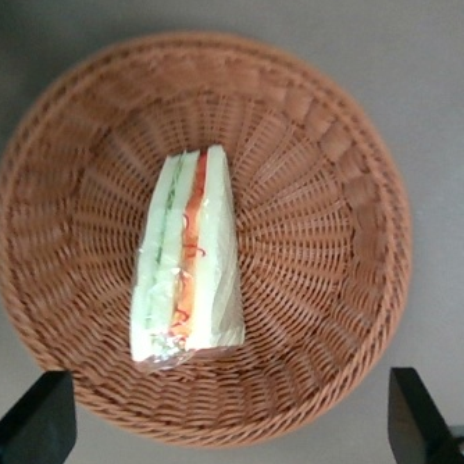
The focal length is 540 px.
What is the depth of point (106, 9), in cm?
41.1
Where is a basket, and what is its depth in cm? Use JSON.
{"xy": [311, 235], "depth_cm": 41.6}
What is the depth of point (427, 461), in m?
0.109
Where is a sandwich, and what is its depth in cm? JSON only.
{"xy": [186, 256], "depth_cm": 33.5}
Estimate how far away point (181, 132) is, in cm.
40.7
